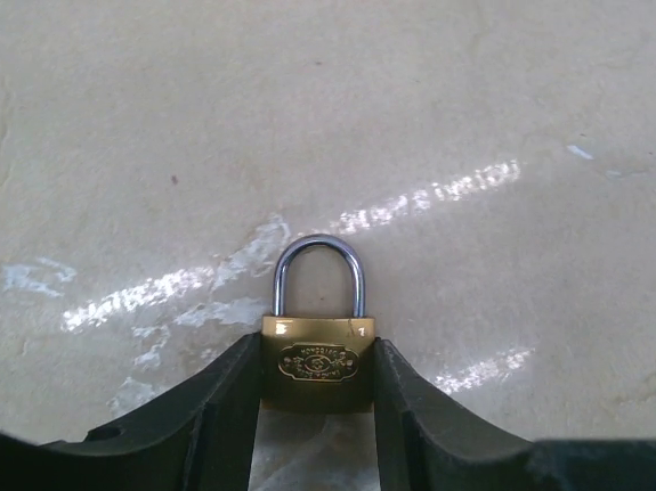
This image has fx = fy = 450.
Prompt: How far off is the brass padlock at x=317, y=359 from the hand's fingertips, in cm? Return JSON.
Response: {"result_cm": 0.8}

